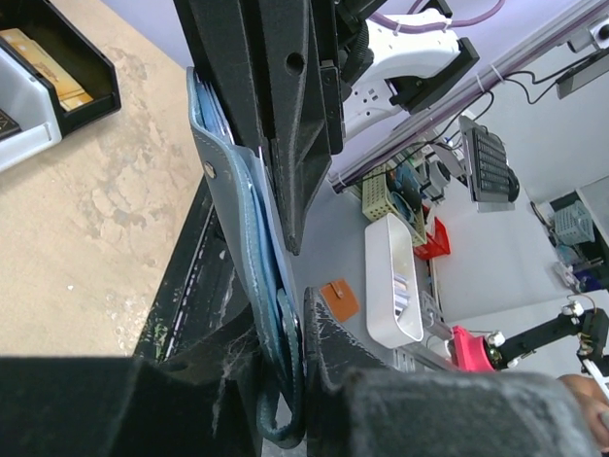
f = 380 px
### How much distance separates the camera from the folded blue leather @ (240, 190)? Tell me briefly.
Somewhere near 10.6cm.

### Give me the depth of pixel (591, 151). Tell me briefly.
Estimated at 259.2cm.

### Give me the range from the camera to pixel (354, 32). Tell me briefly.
Roughly 28.6cm.

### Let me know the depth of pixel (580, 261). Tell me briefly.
Approximately 263.4cm.

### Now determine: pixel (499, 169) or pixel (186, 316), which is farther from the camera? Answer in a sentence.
The more distant is pixel (499, 169).

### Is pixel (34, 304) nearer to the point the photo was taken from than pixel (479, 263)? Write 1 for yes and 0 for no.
1

